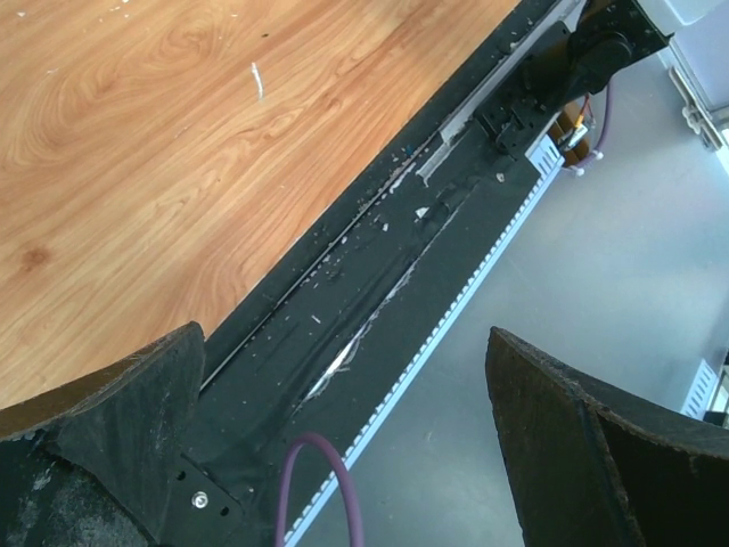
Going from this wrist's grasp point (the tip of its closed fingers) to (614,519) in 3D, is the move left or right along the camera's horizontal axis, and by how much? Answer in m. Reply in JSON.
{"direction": "right", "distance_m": 0.046}

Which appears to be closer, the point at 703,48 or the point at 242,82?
the point at 242,82

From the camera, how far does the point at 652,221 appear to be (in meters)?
0.64

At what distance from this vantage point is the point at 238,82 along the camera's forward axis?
0.38 metres

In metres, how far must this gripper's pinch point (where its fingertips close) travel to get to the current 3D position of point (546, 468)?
0.07

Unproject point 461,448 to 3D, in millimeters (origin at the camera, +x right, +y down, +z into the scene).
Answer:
(87, 158, 444)

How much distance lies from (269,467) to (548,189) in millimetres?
406

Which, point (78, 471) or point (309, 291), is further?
point (309, 291)

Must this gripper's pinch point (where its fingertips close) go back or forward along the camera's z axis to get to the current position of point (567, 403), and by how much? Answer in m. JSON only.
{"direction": "back", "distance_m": 0.054}

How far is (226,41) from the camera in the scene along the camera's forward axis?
383mm

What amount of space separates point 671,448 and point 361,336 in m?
0.34

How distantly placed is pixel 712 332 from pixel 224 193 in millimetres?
672

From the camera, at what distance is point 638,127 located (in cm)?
65.0

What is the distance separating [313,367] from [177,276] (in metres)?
0.12

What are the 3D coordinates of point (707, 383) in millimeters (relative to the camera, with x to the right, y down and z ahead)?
(452, 145, 658)

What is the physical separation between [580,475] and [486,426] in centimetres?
39.4

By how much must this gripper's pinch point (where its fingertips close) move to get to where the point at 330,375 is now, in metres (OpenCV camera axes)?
(-0.020, 0.062, 0.240)

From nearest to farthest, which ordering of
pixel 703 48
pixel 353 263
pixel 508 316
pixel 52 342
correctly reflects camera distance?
pixel 52 342 < pixel 353 263 < pixel 508 316 < pixel 703 48

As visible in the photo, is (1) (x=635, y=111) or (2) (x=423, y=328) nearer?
(2) (x=423, y=328)

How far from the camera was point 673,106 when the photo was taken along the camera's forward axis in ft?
2.29

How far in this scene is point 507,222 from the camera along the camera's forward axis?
19.98 inches

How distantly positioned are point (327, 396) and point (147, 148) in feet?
0.74

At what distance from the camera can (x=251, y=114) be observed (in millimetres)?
386

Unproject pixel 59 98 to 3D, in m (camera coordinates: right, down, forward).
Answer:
(-0.203, -0.117, 0.319)

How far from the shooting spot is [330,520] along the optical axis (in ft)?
1.23

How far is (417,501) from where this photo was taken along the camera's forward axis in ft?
1.36

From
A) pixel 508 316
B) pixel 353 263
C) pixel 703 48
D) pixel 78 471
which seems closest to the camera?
pixel 78 471
